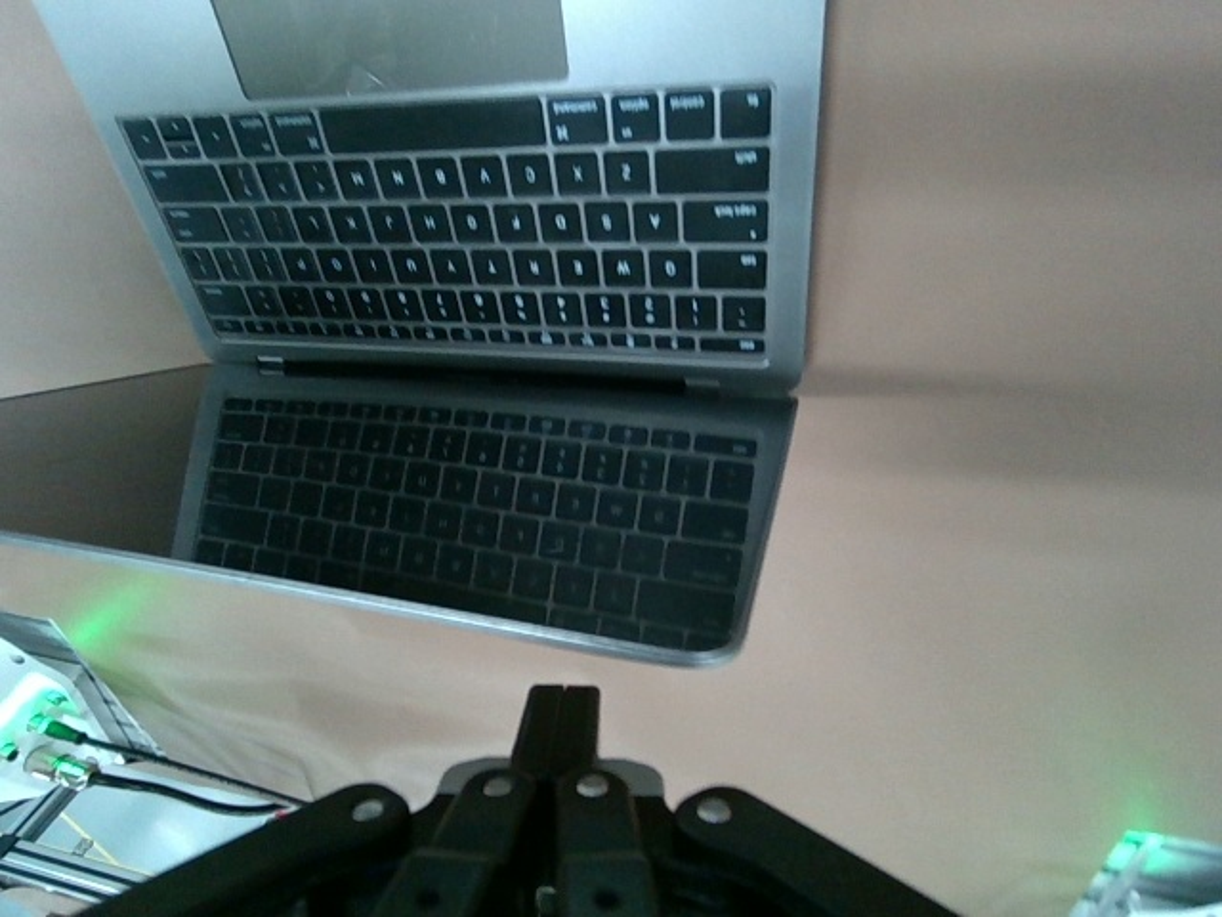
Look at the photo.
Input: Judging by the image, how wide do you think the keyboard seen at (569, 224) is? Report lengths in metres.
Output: roughly 0.102m
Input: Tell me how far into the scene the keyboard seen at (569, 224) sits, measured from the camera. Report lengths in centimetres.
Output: Roughly 28.4cm.
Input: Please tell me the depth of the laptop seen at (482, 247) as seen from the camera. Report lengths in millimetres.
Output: 299mm.
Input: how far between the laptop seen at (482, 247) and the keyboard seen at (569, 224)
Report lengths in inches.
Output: Estimated: 1.6in.
